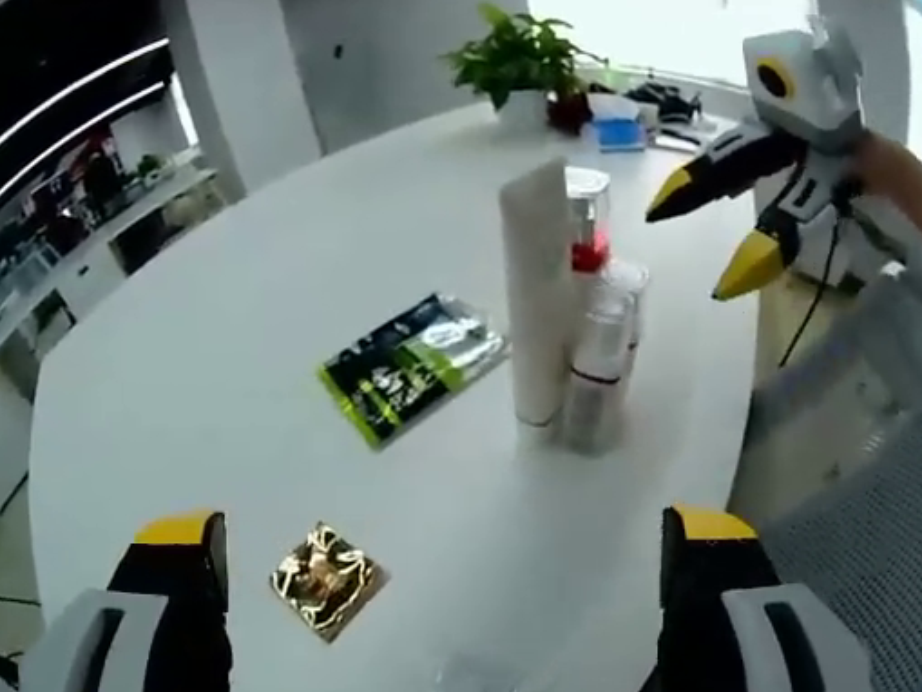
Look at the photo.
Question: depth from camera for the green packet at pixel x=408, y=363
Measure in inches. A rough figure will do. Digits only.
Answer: 13

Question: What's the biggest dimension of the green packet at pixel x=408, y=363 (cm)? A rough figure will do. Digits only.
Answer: 16

